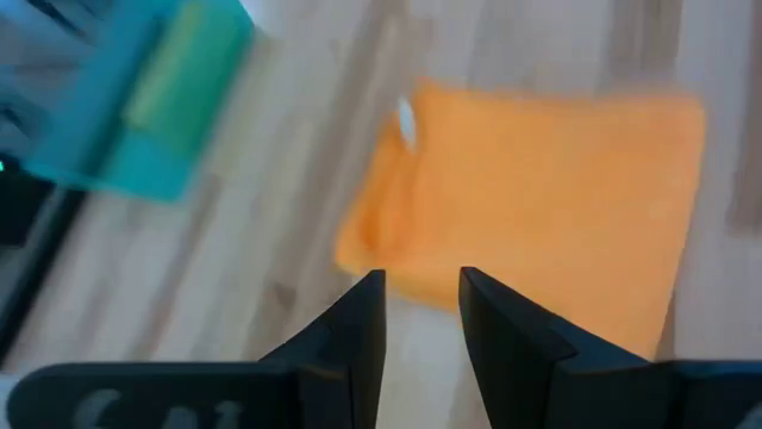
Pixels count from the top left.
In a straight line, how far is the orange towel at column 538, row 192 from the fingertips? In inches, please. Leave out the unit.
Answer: 6.6
